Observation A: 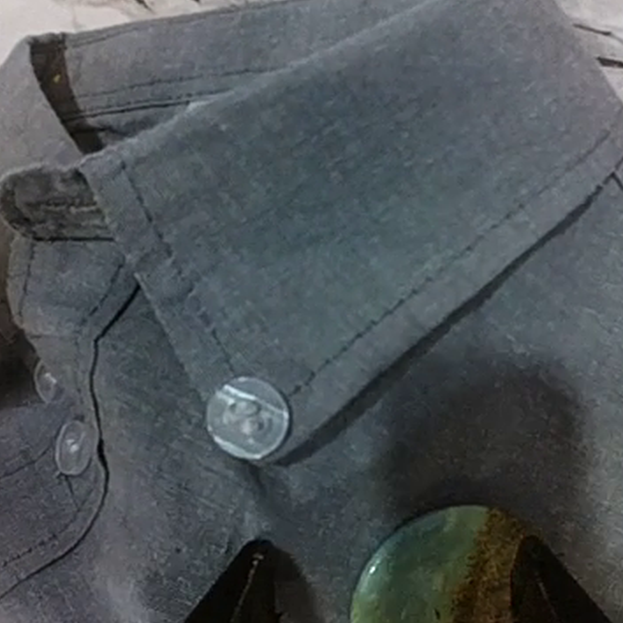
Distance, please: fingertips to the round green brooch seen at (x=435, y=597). 1.3 centimetres
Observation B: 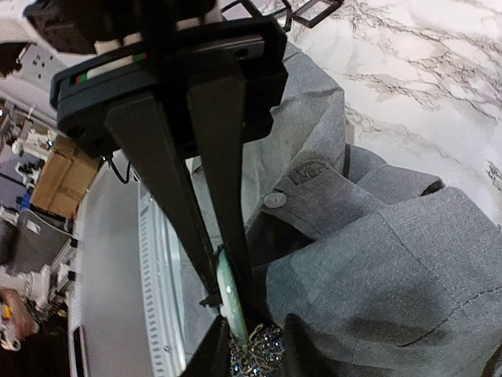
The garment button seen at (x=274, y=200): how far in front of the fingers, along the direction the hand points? 5.8 centimetres
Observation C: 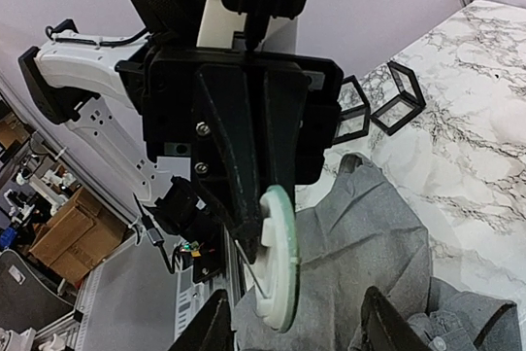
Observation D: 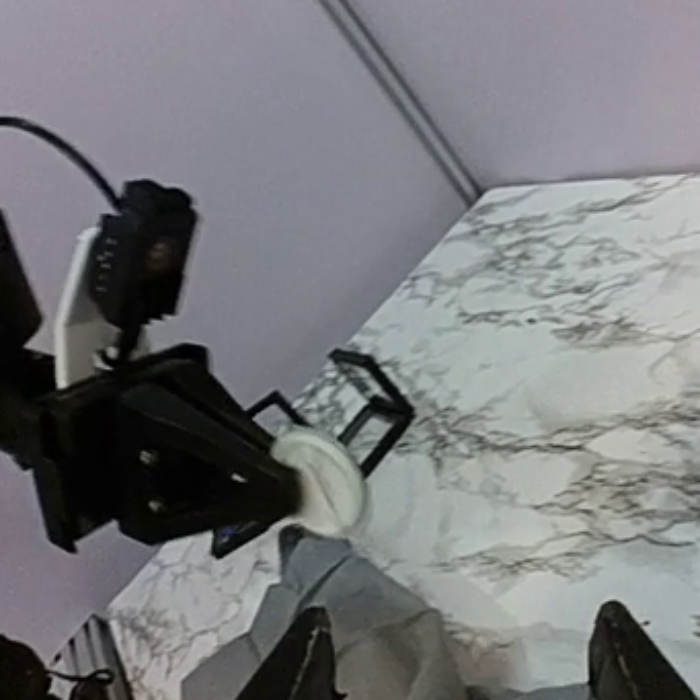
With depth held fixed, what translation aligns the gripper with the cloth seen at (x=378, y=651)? 4.1 centimetres to the left and 24.5 centimetres down
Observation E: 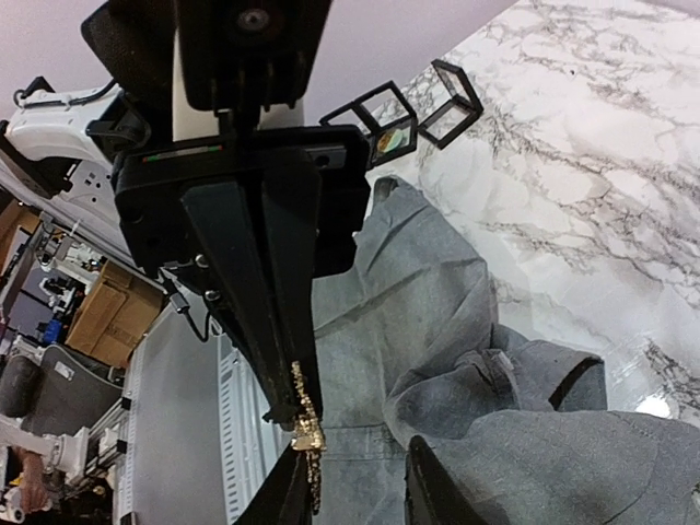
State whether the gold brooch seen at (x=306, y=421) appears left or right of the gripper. left
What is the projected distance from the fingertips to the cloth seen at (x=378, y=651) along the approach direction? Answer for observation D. 16.6 centimetres
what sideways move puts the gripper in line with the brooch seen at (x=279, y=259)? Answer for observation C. 0.4 centimetres to the left
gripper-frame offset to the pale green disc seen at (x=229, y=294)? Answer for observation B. 0.9 centimetres to the left, 1.9 centimetres up and 0.1 centimetres back
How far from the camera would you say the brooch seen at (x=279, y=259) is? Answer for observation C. 7.7 centimetres
